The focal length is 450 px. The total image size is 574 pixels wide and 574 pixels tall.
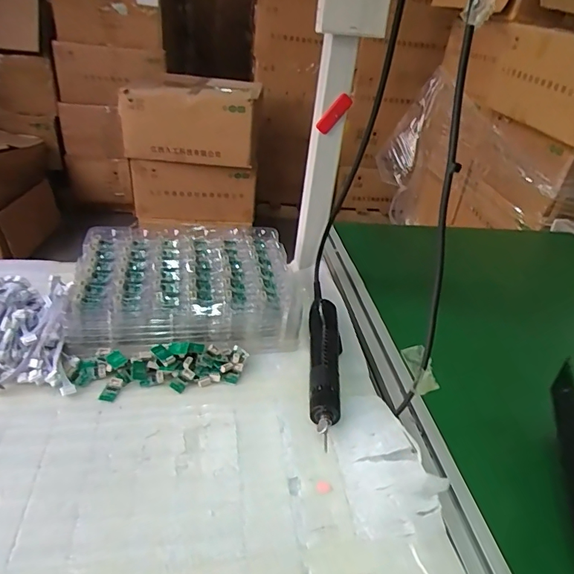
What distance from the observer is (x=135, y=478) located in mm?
418

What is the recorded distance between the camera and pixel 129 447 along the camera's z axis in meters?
0.44

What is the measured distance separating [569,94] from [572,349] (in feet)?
2.70

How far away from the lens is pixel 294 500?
0.42 meters

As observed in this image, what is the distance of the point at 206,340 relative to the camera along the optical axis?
0.56 metres

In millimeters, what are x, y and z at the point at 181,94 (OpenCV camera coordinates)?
(-430, -781, 1844)

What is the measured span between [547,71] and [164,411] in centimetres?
168.6

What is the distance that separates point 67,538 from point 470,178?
2.05 m

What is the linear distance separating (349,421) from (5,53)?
2.52m

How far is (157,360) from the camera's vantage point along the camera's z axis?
0.53m

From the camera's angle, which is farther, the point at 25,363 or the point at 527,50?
the point at 527,50

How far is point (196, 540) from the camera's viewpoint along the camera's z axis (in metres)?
0.37

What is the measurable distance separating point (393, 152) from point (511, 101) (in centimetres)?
89.9

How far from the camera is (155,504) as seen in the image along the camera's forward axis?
15.62 inches

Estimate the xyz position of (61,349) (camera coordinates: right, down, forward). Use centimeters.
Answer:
(-26.4, 7.3, 53.2)

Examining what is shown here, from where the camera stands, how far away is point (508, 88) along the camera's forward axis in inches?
68.26

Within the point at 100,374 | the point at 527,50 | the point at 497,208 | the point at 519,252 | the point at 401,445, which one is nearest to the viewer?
the point at 401,445

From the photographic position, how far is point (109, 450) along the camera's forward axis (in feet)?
1.44

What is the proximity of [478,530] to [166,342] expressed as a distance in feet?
1.27

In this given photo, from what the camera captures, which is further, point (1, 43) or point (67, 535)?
point (1, 43)

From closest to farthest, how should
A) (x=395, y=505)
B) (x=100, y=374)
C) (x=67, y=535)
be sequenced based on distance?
1. (x=67, y=535)
2. (x=395, y=505)
3. (x=100, y=374)

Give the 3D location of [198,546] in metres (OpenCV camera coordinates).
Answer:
(-0.072, 0.211, 0.370)

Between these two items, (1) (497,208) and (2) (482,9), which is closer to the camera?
(2) (482,9)
